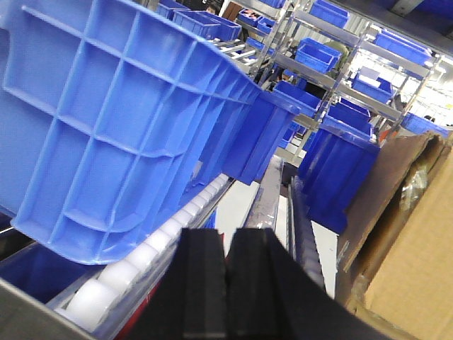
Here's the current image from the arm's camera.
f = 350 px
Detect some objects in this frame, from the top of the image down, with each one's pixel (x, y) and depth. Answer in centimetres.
1. blue plastic bin: [107, 107], 20.1 cm
2. blue plastic bin: [266, 122], 58.4 cm
3. blue plastic bin: [337, 161], 58.7 cm
4. brown cardboard box: [395, 274], 28.8 cm

